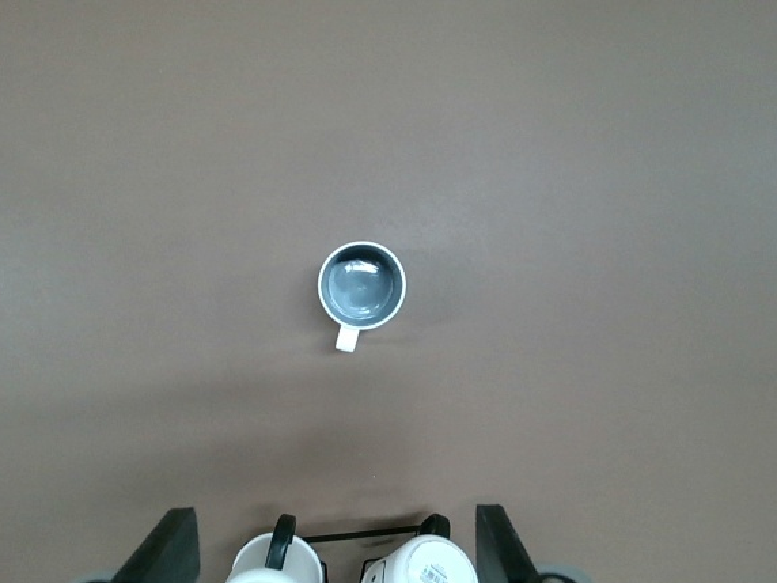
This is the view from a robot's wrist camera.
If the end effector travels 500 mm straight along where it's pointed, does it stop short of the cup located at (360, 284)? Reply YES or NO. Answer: NO.
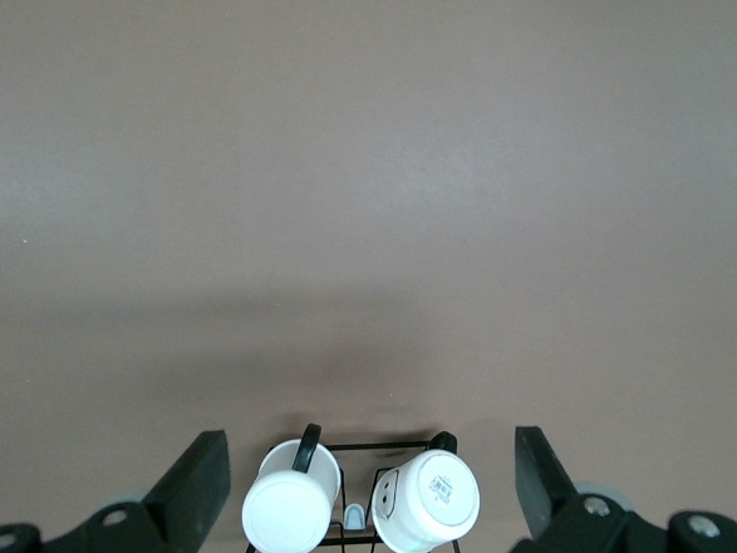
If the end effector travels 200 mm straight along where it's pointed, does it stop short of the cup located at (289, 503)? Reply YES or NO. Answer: YES.
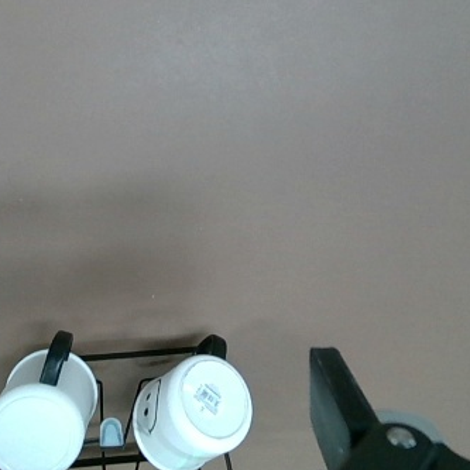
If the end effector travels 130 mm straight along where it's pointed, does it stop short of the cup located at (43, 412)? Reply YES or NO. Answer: YES.
